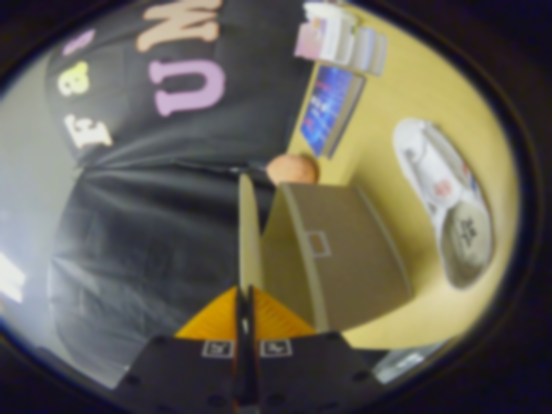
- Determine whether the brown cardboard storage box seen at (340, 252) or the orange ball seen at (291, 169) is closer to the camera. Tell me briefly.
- Should be the brown cardboard storage box.
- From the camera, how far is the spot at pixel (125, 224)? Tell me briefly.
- It's about 65.2 centimeters away.
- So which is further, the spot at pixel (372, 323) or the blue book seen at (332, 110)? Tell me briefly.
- I'd go with the blue book seen at (332, 110).
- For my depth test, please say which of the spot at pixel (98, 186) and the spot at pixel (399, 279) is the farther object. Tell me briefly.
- My answer is the spot at pixel (98, 186).
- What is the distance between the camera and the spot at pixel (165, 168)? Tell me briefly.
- Approximately 86.6 centimeters.
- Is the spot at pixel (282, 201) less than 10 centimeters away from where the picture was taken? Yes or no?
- No.
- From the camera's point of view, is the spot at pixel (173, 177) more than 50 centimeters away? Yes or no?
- Yes.
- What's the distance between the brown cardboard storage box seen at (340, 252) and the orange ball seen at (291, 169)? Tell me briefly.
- Close to 35.9 centimeters.
